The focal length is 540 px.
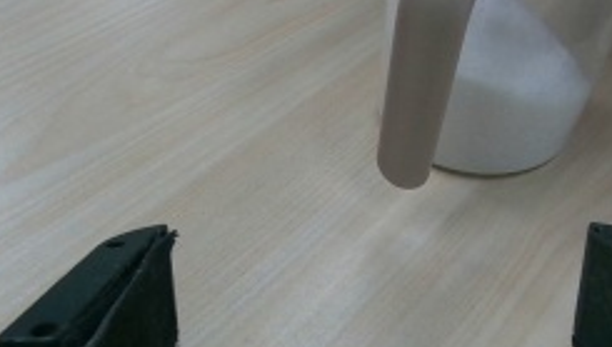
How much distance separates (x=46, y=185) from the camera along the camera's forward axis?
0.202 metres

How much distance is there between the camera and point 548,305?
0.163m

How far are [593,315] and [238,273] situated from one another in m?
0.112

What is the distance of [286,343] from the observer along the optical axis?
156mm

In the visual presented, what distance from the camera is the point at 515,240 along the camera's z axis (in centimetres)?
18.1

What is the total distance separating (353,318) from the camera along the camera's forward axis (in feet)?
0.529

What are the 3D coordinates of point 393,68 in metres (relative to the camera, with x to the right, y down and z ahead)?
(0.024, -0.028, 0.146)

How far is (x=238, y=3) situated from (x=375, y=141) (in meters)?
0.123

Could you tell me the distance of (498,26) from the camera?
0.515 feet

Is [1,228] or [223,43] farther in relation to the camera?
[223,43]

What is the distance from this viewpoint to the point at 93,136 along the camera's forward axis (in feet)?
0.722

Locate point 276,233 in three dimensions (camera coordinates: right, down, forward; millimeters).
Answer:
(-10, 21, 185)

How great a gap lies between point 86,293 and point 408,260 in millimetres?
122

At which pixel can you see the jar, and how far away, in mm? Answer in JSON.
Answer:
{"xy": [518, 38], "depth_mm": 159}

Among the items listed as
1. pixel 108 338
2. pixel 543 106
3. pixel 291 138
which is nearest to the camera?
pixel 108 338

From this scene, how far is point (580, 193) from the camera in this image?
195 millimetres

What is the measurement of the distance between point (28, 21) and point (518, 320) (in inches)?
10.39

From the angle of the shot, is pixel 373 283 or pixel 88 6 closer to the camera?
pixel 373 283
